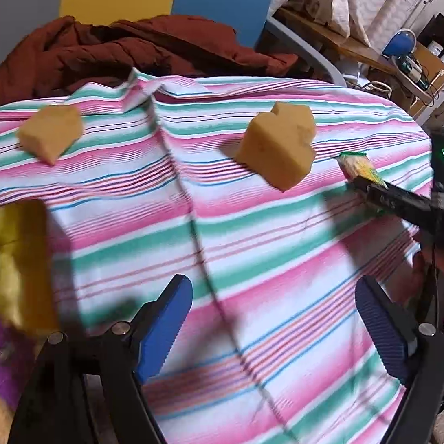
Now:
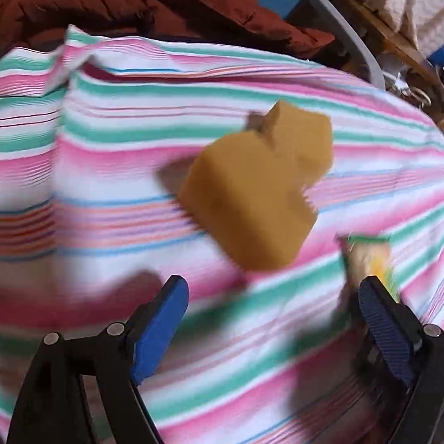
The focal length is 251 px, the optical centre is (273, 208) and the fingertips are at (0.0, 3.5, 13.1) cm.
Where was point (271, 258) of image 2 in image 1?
[296, 171]
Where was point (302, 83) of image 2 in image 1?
[285, 92]
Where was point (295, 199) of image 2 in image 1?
[302, 143]
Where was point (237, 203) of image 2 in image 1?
[273, 145]
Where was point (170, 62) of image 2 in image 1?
[205, 89]
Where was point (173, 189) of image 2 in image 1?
[230, 155]
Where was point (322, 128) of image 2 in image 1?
[306, 112]
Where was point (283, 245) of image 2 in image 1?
[301, 163]
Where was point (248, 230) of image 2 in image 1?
[281, 158]
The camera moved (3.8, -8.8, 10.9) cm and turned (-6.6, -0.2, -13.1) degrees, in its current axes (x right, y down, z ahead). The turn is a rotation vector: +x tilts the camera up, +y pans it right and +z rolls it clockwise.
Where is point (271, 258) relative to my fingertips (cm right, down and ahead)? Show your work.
In image 1: (296, 171)
Lens distortion: small
With the camera's turn undone = (296, 171) rotated by (6.6, 0.2, 13.1) degrees = (309, 148)
Shift in y = 148 - 258 = -110 px
Pixels from centre = 148 - 208 = -60 px
Depth = (focal length × move down - pixels from centre × move ahead) / shift = (251 × (-8.8) - (-60) × 10.9) / (-110) = (-2208.8 - (-654)) / (-110) = -1554.8 / (-110) = 14.1 cm
Right of the camera = (x - centre x) × depth / focal length = (271 - 273) × 14.1 / 251 = -0.1 cm
Down from the camera = (y - centre y) × depth / focal length = (258 - 208) × 14.1 / 251 = 2.8 cm
From the fingertips = (right, down, depth) - fingertips = (-0.1, 2.8, 14.1) - (0.0, 3.5, 13.1) = (-0.1, -0.7, 1.0) cm
Would closing now pinch that exact spot? maybe
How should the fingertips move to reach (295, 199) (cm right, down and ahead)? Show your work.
In image 1: (302, 143)
Lens distortion: small
With the camera's turn undone = (302, 143) rotated by (6.6, 0.2, 13.1) degrees = (322, 120)
Shift in y = 120 - 199 = -79 px
Pixels from centre = 120 - 208 = -88 px
Depth = (focal length × move down - pixels from centre × move ahead) / shift = (251 × (-8.8) - (-88) × 10.9) / (-79) = (-2208.8 - (-959.2)) / (-79) = -1249.6 / (-79) = 15.8 cm
Right of the camera = (x - centre x) × depth / focal length = (295 - 273) × 15.8 / 251 = 1.4 cm
Down from the camera = (y - centre y) × depth / focal length = (199 - 208) × 15.8 / 251 = -0.6 cm
From the fingertips = (right, down, depth) - fingertips = (1.4, -0.6, 15.8) - (0.0, 3.5, 13.1) = (1.4, -4.1, 2.7) cm
Would closing now pinch that exact spot? no
